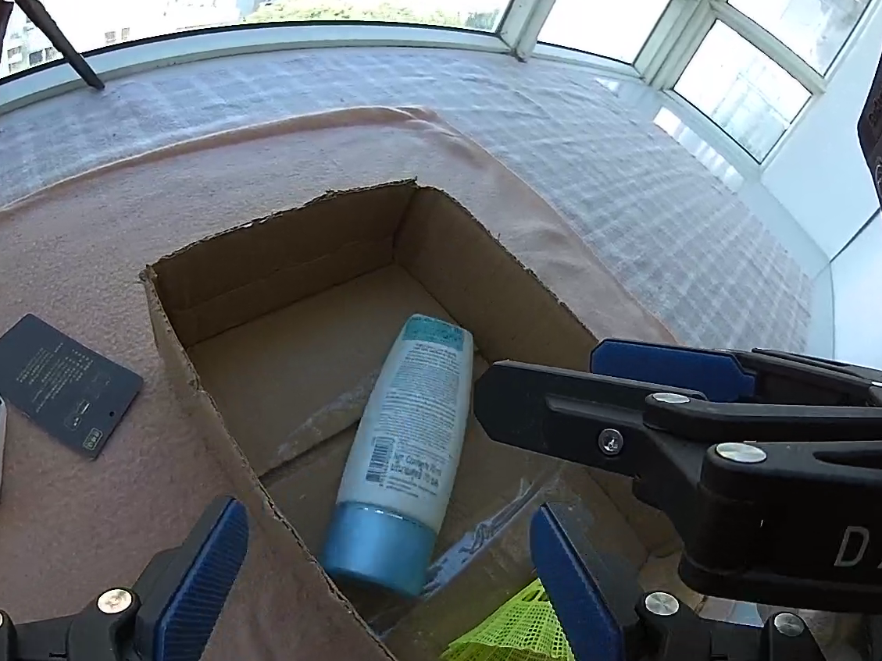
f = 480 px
Input: If I pad the canvas so the dark card at (76, 393) ends up centred, which side needs no padding, left or right?
Output: right
Input: Numbering the items starting from the image's left edge, which gets number 1, the dark card at (76, 393) or the blue lid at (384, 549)?
Output: the dark card
Input: Viewing this photo on a small screen that starts at the top and scrolls down, which of the blue lid or the white lotion tube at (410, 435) comes into view last?
Output: the blue lid
